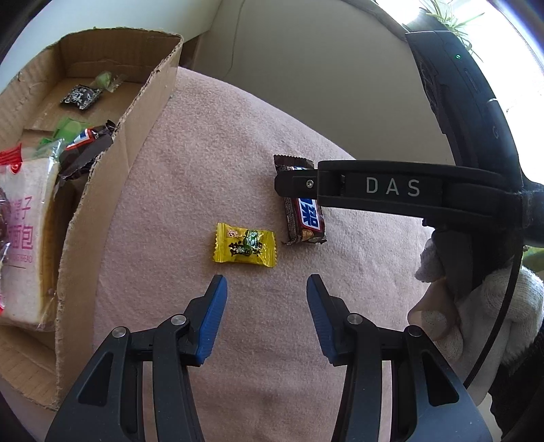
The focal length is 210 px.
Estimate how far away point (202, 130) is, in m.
0.158
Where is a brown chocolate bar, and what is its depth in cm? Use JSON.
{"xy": [303, 221], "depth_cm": 15.3}
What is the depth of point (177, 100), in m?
0.155
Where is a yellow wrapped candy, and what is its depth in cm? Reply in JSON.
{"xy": [244, 248], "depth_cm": 14.0}
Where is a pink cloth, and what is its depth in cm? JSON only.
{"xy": [238, 153], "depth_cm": 16.5}
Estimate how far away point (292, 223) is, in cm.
15.6
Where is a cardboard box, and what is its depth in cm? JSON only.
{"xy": [112, 177], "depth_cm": 8.8}
